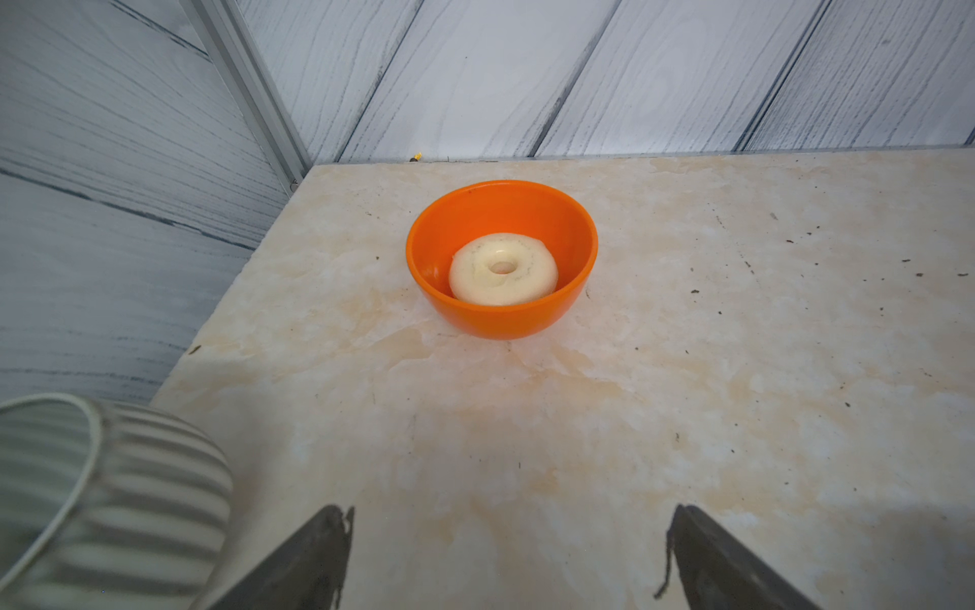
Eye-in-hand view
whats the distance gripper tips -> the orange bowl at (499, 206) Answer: 7.2 inches
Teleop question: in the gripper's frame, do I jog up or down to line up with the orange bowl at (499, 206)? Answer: up
